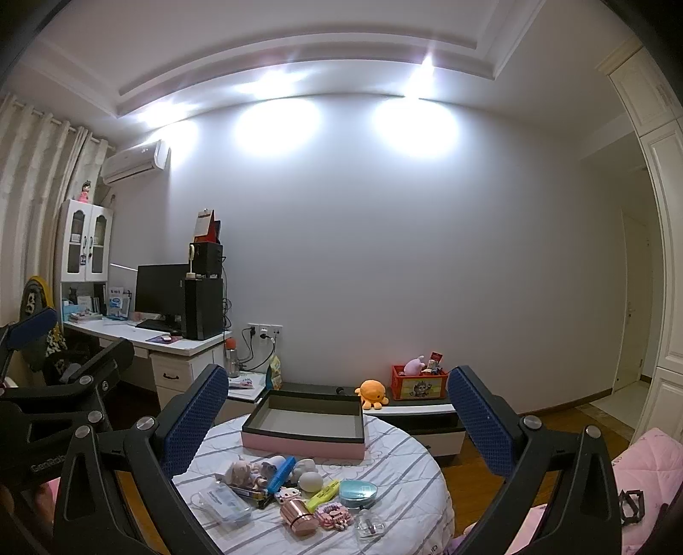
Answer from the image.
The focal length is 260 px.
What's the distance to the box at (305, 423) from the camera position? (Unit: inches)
24.9 inches
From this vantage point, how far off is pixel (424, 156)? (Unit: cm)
156.8 centimetres
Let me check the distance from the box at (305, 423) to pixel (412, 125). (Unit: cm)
191.3 centimetres
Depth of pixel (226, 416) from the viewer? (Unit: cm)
130.7 centimetres
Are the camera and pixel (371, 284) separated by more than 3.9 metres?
nope
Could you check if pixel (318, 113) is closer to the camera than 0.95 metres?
nope
